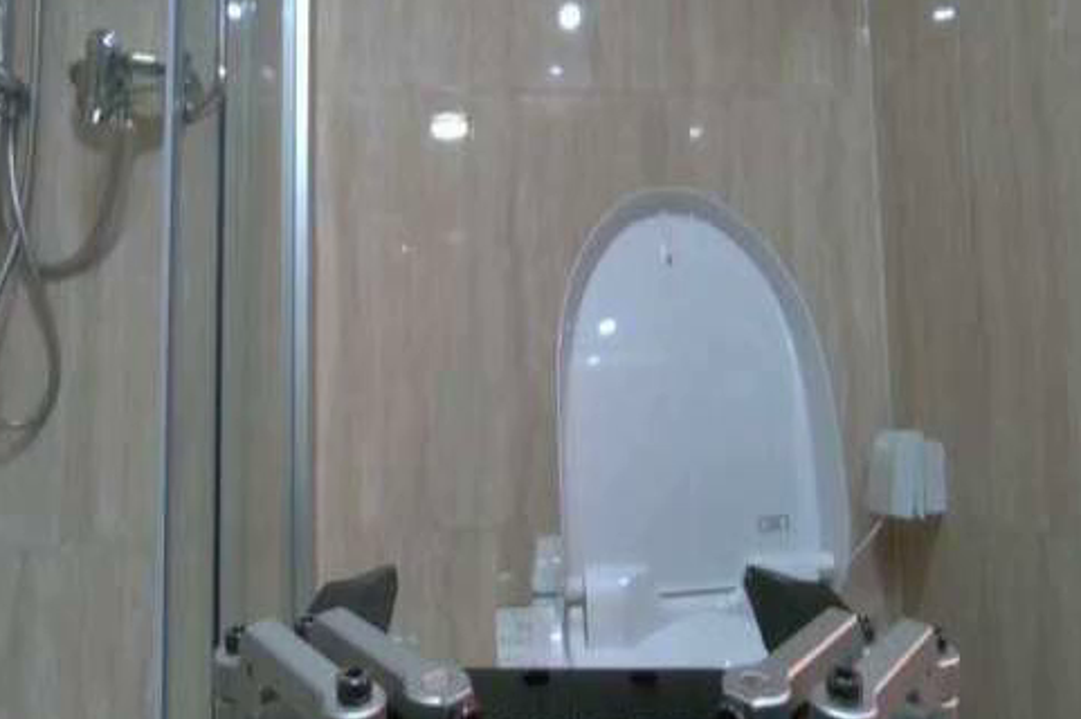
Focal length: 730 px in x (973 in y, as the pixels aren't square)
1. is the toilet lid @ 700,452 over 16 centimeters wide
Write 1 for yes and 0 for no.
1
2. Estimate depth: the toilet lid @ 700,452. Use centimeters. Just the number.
103.7
